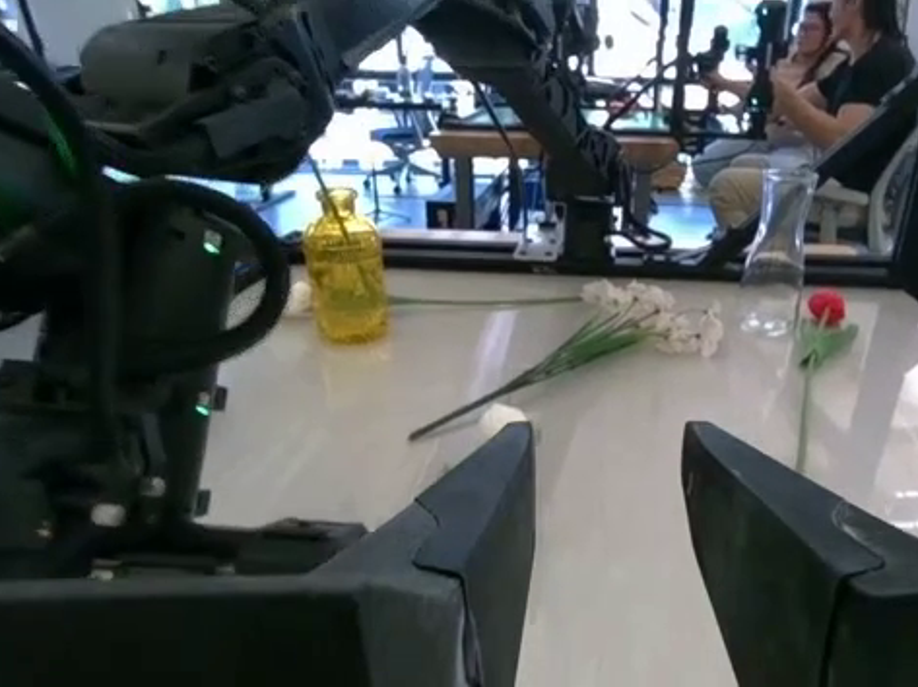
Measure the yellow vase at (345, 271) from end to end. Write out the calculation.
Real size ≈ 12.8 cm
Opposite edges: (333, 191), (357, 342)
Apparent size = √((357 − 333)² + (342 − 191)²) = 153 px
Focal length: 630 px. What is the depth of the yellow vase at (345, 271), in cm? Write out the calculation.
Depth = focal length × real size ÷ apparent size = 630 × 12.8 ÷ 153 = 52.7 cm
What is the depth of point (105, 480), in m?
0.172
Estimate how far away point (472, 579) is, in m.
0.062
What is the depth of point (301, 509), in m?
0.347
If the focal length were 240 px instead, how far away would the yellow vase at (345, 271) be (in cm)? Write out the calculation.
Depth = focal length × real size ÷ apparent size = 240 × 12.8 ÷ 153 = 20.1 cm
